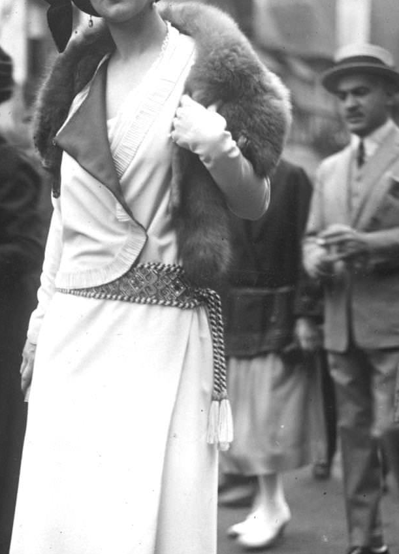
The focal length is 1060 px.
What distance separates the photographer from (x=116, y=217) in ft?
9.15

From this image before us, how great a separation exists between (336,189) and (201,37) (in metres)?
2.04

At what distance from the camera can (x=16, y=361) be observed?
13.1ft

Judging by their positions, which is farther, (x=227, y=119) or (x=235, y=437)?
(x=235, y=437)

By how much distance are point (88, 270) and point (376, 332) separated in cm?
201

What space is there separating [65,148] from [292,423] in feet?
9.14

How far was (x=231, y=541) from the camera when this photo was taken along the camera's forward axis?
16.4ft

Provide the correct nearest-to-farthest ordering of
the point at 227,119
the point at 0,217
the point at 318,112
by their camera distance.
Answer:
the point at 227,119 < the point at 0,217 < the point at 318,112

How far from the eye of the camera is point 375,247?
4497mm

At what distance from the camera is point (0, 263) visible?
153 inches

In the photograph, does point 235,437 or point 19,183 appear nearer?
point 19,183

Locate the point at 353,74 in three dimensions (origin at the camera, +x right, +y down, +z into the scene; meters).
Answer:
(0.67, -0.88, 4.70)

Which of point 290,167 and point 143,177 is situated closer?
point 143,177

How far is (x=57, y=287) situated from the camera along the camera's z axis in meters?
2.90

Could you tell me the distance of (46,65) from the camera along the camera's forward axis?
3199 mm

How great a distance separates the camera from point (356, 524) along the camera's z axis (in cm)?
452

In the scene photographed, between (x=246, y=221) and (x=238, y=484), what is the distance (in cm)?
169

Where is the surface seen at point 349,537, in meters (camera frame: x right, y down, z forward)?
(0.65, 1.12, 4.53)

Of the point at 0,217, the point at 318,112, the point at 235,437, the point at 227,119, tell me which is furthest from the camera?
the point at 318,112

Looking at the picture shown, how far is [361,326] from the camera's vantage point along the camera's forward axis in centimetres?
455

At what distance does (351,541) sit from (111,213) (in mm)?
2333

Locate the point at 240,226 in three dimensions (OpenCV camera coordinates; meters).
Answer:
(0.20, -0.24, 5.12)

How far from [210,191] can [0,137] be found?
1609mm
